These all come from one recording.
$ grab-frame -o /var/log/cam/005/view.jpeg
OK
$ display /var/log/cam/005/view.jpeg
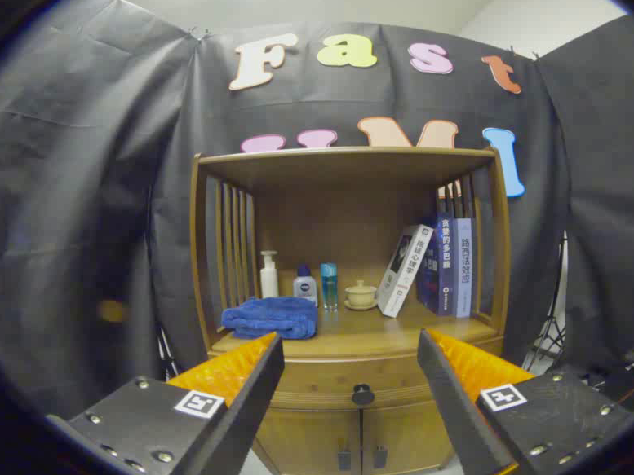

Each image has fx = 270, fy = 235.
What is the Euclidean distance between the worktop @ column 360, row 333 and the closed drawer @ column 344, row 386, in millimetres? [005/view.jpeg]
~136 mm
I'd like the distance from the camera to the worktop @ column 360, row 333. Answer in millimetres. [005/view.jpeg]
~496 mm
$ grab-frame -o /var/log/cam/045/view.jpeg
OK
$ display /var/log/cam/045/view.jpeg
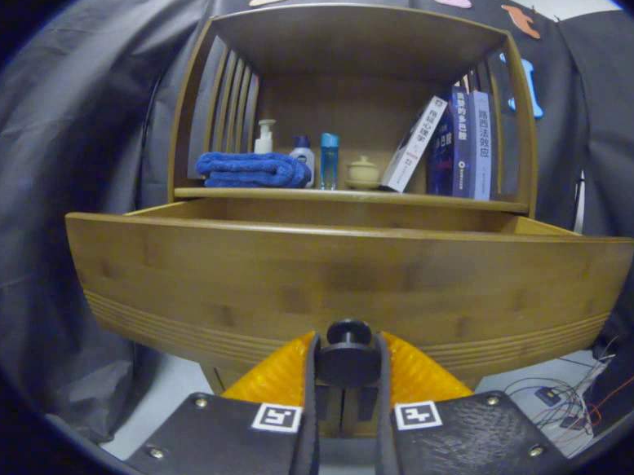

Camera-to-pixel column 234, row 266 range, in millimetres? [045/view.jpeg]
~163 mm
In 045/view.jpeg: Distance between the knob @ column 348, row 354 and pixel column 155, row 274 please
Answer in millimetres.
~151 mm
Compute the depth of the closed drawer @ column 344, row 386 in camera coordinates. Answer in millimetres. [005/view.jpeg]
~391 mm
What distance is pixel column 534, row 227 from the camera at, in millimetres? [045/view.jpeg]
~266 mm
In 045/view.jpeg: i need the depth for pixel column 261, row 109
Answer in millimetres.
~648 mm
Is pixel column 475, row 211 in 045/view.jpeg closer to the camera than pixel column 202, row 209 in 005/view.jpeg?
Yep
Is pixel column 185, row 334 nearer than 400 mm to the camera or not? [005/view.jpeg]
Nope
